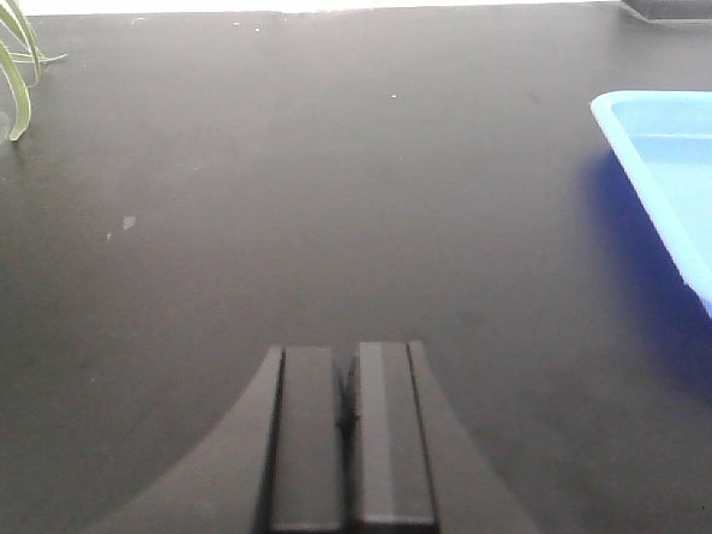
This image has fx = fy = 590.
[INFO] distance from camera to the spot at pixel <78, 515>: 23.3 cm
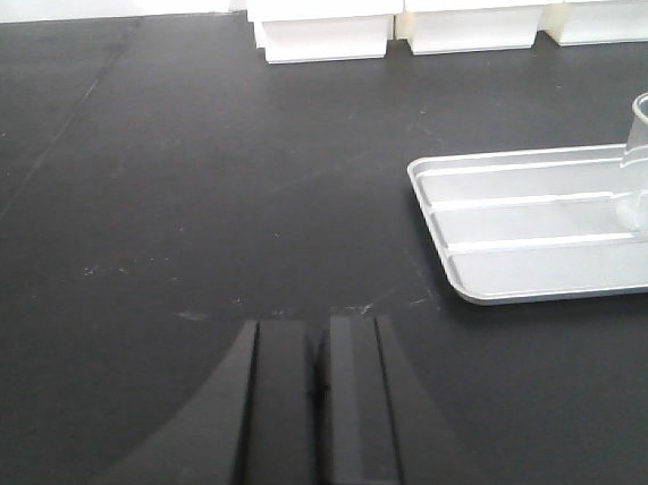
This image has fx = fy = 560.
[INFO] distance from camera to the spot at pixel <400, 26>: 61.3 cm
